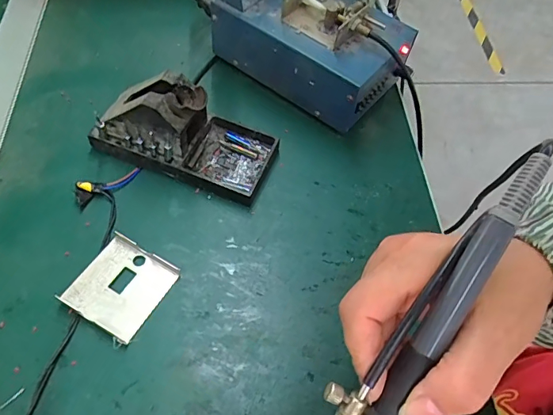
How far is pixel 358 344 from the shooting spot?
0.197 metres

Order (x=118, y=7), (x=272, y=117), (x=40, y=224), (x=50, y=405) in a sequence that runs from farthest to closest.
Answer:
1. (x=118, y=7)
2. (x=272, y=117)
3. (x=40, y=224)
4. (x=50, y=405)

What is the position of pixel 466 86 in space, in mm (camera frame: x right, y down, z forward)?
(750, -478, 1800)

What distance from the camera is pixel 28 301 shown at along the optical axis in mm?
350

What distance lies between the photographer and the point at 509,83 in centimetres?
189.0

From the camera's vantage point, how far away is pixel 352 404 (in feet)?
0.636

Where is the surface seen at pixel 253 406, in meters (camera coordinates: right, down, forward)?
(-0.016, 0.141, 0.321)

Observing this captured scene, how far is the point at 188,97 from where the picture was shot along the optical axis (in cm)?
39.5

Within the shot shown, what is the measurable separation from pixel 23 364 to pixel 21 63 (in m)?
0.327

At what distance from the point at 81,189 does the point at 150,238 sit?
7.9 centimetres

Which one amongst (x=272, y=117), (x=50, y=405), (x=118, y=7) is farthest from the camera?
(x=118, y=7)

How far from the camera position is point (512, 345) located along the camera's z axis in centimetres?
19.2

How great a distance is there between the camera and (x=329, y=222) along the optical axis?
1.348 ft

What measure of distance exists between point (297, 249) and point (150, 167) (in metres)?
0.156

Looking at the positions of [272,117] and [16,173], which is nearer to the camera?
[16,173]

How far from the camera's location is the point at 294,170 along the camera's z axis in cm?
43.9

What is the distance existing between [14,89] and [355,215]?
0.369 meters

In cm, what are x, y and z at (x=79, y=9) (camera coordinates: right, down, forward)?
(-23.9, -24.0, 55.2)

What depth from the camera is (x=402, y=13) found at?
2.117 metres

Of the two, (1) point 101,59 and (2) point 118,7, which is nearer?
(1) point 101,59

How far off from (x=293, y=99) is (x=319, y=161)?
3.22 inches

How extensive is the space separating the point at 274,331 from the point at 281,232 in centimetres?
8.8

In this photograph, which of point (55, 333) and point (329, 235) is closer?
point (55, 333)
